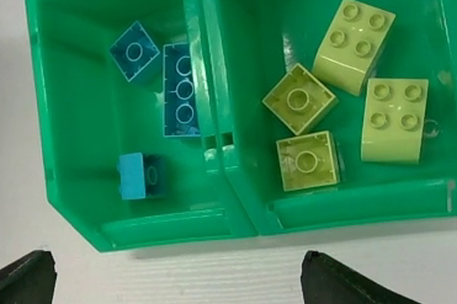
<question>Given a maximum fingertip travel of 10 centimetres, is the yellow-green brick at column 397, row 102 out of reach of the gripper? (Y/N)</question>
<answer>Y</answer>
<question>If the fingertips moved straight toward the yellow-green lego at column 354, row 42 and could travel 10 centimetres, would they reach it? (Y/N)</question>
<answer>N</answer>
